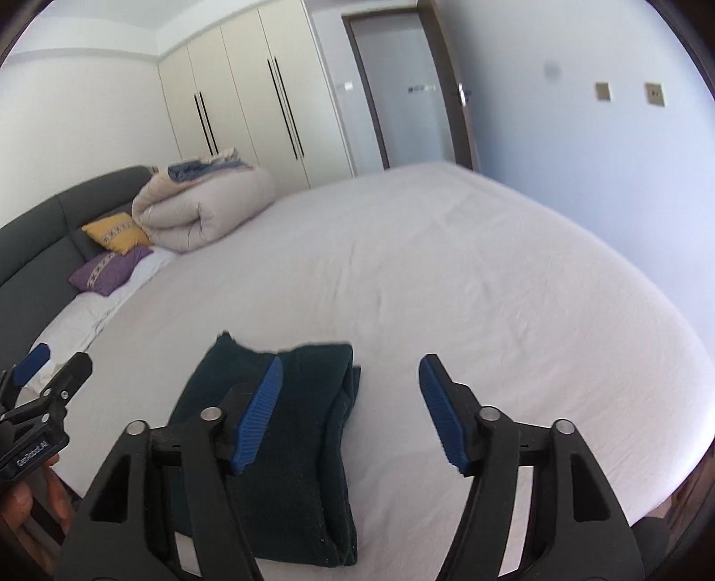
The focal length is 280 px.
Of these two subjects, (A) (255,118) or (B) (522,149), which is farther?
(A) (255,118)

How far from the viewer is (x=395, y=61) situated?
7.531 feet

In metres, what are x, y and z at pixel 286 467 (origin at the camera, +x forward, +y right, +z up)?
(0.187, -0.054, -0.142)

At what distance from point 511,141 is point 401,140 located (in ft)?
5.662

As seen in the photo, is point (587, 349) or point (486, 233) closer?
point (587, 349)

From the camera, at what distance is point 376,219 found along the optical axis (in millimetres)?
794

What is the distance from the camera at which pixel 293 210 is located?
1.175m

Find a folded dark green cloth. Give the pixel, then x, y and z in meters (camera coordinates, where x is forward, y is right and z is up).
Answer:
(291, 469), at (0.184, -0.049, -0.142)

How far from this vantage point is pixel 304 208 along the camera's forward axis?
3.751 ft

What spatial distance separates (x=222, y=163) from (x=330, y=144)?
0.947 metres

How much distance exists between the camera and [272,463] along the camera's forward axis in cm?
19.2

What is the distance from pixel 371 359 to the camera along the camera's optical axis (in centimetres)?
34.2

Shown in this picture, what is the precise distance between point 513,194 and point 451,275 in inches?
21.23

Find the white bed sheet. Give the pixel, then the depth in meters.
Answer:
(447,277), 0.458 meters

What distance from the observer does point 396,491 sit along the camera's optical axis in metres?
0.194

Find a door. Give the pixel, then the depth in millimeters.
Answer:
(402, 85), 2459 millimeters

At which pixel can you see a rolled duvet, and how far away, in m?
[201,210], 1.011 m

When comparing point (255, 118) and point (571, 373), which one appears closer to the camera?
point (571, 373)

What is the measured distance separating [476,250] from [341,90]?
7.251 feet

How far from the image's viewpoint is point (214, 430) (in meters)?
0.066

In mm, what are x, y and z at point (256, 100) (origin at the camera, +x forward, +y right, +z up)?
(1696, -750, 1500)

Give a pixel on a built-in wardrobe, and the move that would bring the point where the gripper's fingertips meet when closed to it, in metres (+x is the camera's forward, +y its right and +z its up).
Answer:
[250, 98], offset (1.556, -0.800, 1.553)
